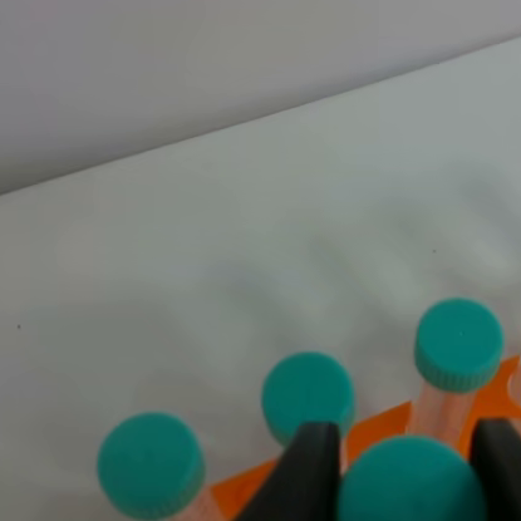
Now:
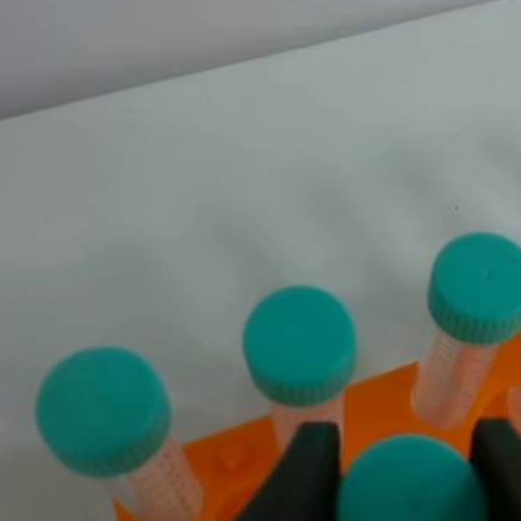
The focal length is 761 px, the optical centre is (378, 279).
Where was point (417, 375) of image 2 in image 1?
[410, 413]
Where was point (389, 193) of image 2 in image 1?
[380, 243]
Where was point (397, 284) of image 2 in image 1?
[390, 326]
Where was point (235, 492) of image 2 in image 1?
out of view
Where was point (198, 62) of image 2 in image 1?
[200, 129]
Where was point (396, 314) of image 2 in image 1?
[391, 354]
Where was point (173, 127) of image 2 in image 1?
[181, 192]
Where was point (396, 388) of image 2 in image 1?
[392, 426]
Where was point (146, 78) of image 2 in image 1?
[153, 147]
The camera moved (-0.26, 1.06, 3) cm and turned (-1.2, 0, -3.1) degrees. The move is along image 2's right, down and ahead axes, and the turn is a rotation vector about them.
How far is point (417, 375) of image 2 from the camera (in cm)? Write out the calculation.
In image 1: (410, 413)
Lens distortion: small
Without the rotation = (410, 413) rotated by (1.2, 0, 3.1) degrees = (403, 398)
Shift in y = 398 - 375 = 23 px
Pixels from centre = 398 - 279 = 119 px
Depth = (focal length * move down - pixels from centre * move ahead) / shift = (761 * 1.06 - 119 * 3) / 23 = (806.66 - 357) / 23 = 449.66 / 23 = 19.6 cm
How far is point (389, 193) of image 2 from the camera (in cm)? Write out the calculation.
In image 1: (380, 243)
Lens distortion: small
Without the rotation = (380, 243) rotated by (1.2, 0, 3.1) degrees = (382, 227)
Shift in y = 227 - 193 = 34 px
Pixels from centre = 227 - 279 = -52 px
Depth = (focal length * move down - pixels from centre * move ahead) / shift = (761 * 1.06 - (-52) * 3) / 34 = (806.66 - (-156)) / 34 = 962.66 / 34 = 28.3 cm
